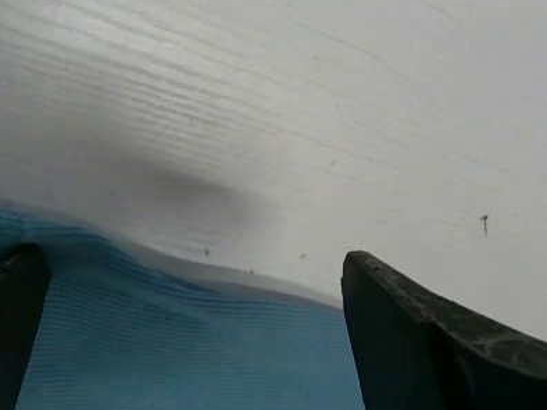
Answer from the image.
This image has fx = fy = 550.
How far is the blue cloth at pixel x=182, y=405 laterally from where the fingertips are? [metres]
Best guess: 0.004 m left.
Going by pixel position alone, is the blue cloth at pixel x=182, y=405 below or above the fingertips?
The blue cloth at pixel x=182, y=405 appears below the fingertips in the image.
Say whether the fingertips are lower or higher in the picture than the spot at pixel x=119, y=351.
The fingertips are higher in the picture.
